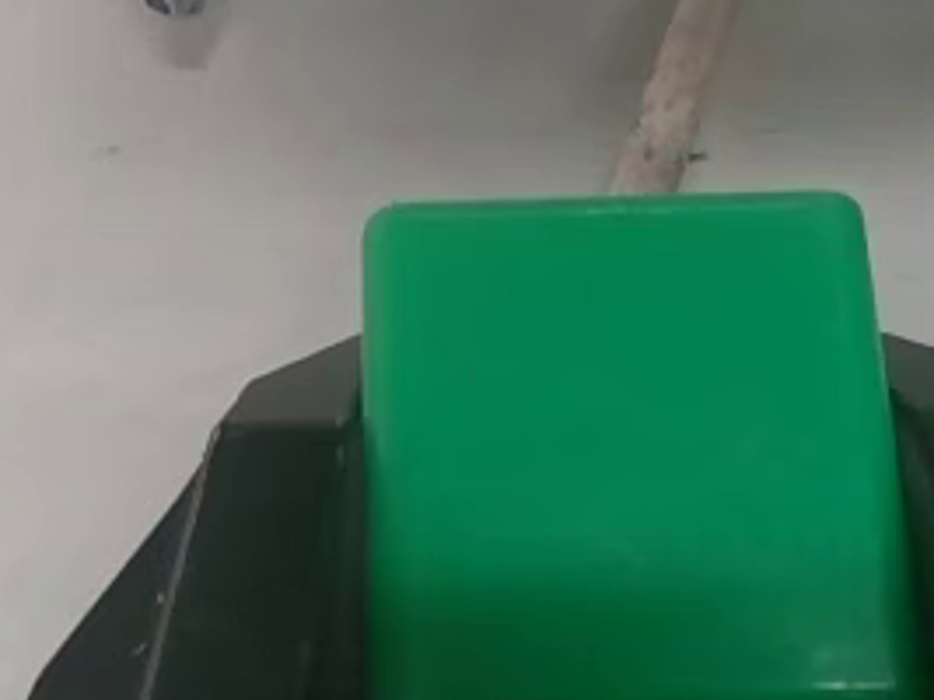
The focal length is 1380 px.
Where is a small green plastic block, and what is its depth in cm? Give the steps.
Position in the image: (634, 502)
Edges: (369, 471), (894, 457)
Apparent size = √((894 - 369)² + (471 - 457)²) = 525 px
Real size ≈ 2.7 cm
Depth = focal length × real size / apparent size = 1380 × 2.7 / 525 = 7.1 cm
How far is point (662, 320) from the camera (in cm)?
7.5
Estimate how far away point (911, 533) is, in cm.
7.0
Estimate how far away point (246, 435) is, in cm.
7.5
